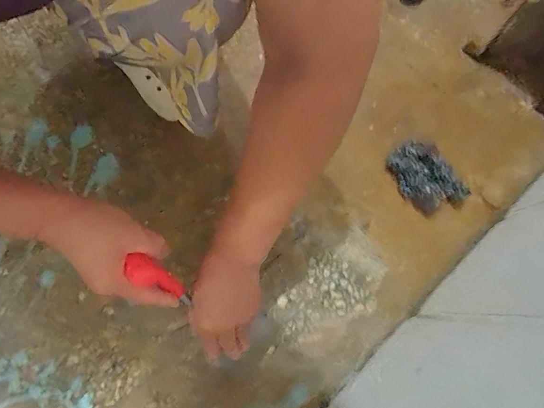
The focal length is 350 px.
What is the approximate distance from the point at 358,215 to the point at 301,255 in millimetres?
107

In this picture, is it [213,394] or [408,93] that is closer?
[213,394]

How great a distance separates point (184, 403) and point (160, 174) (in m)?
0.323

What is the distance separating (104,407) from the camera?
426 mm

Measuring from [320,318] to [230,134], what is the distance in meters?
0.306

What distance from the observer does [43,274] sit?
0.462 m

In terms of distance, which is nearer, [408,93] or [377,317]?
[377,317]

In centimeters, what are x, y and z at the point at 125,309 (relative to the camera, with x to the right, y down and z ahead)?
(-19.7, 14.2, 45.9)

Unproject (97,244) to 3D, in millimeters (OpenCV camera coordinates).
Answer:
(-151, 35, 294)

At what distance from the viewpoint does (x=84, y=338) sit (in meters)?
0.447

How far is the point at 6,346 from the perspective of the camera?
0.437 m

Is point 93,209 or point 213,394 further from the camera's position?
point 213,394

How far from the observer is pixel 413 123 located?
1.936 feet

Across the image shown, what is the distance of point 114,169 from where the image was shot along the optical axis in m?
0.530

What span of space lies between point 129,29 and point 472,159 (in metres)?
0.536

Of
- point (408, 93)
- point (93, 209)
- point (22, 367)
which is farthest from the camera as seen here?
point (408, 93)

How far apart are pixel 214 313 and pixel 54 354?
0.254m

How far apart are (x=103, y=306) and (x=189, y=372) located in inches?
5.69

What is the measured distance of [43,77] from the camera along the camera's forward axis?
55.7 centimetres

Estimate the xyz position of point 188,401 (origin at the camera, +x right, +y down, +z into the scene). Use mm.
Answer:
(-107, 251, 438)

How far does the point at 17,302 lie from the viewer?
0.452m

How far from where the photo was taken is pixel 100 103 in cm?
55.6

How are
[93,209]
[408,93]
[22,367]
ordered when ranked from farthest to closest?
[408,93] → [22,367] → [93,209]
